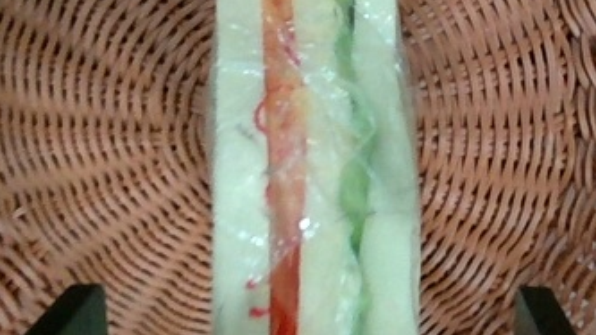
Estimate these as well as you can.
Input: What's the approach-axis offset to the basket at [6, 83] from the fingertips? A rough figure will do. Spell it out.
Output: nine centimetres
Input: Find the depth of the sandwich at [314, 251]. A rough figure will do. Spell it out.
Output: fifteen centimetres
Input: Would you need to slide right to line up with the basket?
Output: no
